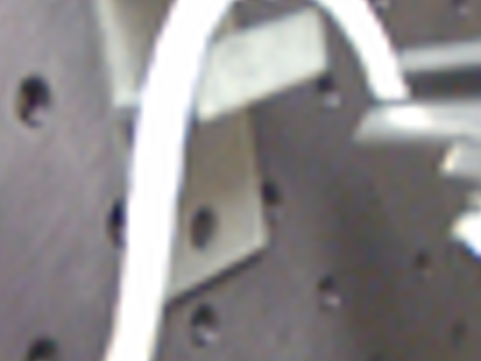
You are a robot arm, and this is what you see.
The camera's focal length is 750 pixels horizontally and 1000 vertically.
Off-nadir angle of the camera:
38°
